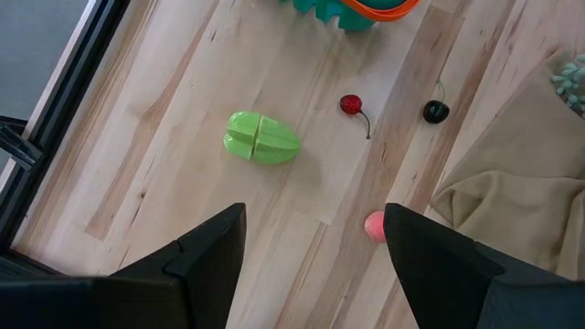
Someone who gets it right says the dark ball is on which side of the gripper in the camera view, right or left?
right
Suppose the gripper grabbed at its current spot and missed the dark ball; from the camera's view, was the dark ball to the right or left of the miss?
right
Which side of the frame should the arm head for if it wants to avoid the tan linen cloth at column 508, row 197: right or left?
left
